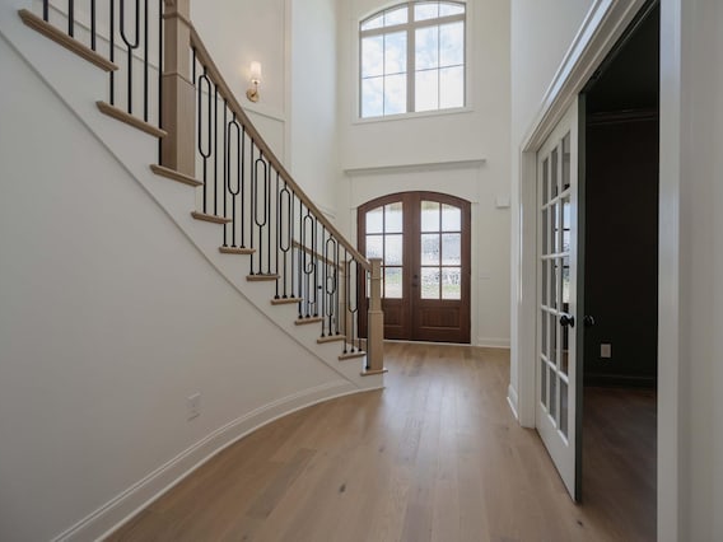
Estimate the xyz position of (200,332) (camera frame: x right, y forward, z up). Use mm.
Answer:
(-882, 2000, -340)

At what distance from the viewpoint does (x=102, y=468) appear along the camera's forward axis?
4.92 ft

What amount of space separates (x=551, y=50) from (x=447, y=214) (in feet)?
11.3

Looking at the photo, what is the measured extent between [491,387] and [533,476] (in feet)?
4.76

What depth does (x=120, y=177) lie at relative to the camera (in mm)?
1558

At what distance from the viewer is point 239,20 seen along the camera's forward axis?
3880mm

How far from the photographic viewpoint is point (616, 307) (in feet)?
10.7

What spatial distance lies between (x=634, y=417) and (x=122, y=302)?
3.35 meters

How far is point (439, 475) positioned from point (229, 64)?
13.8 ft

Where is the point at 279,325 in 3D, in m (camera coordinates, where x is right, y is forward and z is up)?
(-0.58, 2.56, -0.39)

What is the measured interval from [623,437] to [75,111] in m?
3.39

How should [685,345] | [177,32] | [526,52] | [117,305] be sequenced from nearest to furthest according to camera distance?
[685,345] < [117,305] < [177,32] < [526,52]

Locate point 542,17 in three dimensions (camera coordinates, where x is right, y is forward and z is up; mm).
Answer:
(1013, 1924, 1414)

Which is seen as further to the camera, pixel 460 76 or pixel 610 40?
pixel 460 76

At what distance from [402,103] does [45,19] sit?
4.84 metres

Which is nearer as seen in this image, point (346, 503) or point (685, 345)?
point (685, 345)

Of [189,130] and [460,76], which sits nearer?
[189,130]

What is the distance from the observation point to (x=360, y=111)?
5.70 meters

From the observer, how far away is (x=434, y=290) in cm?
522

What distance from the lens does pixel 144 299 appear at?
5.49 feet

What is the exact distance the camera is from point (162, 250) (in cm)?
177

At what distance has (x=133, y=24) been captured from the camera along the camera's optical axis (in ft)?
9.42

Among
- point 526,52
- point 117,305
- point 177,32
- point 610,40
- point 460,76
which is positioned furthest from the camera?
point 460,76
